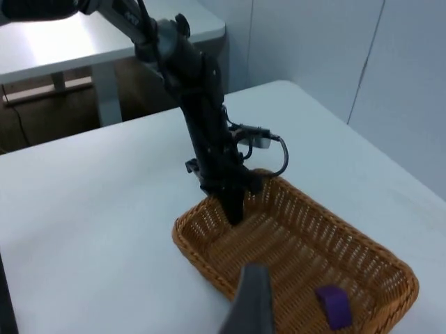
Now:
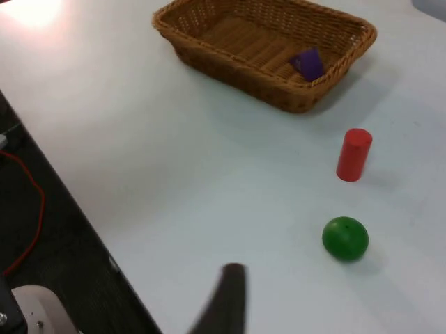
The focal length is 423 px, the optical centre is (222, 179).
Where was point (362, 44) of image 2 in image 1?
[401, 305]
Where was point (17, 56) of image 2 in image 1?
[33, 230]
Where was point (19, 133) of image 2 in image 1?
hidden
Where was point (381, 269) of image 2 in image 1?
out of view
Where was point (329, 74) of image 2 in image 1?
out of view
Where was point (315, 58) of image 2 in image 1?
[347, 300]
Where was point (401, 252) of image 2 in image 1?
out of view
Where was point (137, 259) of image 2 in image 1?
out of view
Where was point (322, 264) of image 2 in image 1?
out of view
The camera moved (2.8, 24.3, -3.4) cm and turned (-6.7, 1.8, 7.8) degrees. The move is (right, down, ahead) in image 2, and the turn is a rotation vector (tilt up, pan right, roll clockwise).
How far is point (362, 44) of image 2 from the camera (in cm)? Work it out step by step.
Match in image 1: (401, 305)
Lens distortion: small
With the camera's turn undone = (401, 305) rotated by (6.7, -1.8, -7.8) degrees = (393, 228)
Parallax in y = 228 − 44 = 184 px
Pixels from centre = 228 − 179 = 49 px
Depth = (focal length × move down − pixels from centre × move ahead) / parallax = (423 × 24.3 − 49 × (-3.4)) / 184 = (10278.9 − (-166.6)) / 184 = 10445.5 / 184 = 56.8 cm
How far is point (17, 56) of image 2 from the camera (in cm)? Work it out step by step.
Match in image 1: (33, 230)
Lens distortion: small
With the camera's turn undone = (33, 230) rotated by (6.7, -1.8, -7.8) degrees = (24, 207)
Parallax in y = 207 − 56 = 151 px
Pixels from centre = 207 − 179 = 28 px
Depth = (focal length × move down − pixels from centre × move ahead) / parallax = (423 × 24.3 − 28 × (-3.4)) / 151 = (10278.9 − (-95.2)) / 151 = 10374.1 / 151 = 68.7 cm
